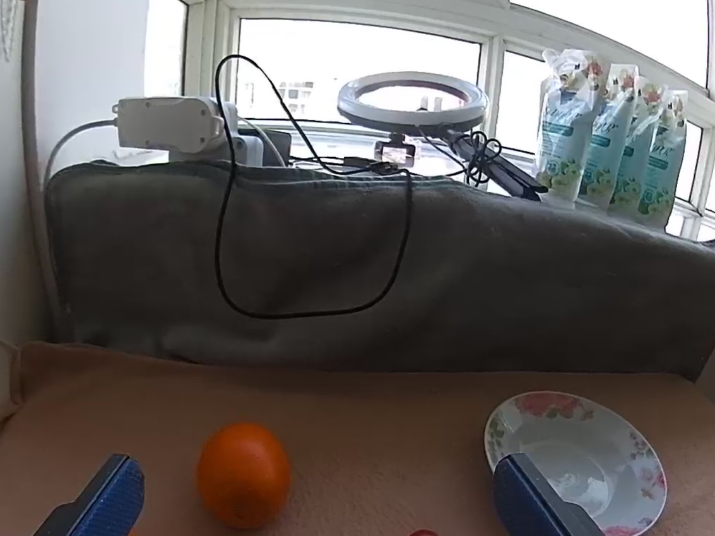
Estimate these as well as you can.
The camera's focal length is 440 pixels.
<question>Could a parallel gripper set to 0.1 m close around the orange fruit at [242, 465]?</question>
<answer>Yes</answer>
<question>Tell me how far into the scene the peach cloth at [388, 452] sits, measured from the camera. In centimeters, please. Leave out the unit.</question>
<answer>34.7</answer>
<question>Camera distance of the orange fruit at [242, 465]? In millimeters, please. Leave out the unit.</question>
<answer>260</answer>
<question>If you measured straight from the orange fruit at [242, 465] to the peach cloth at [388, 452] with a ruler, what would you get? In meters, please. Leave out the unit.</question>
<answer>0.137</answer>
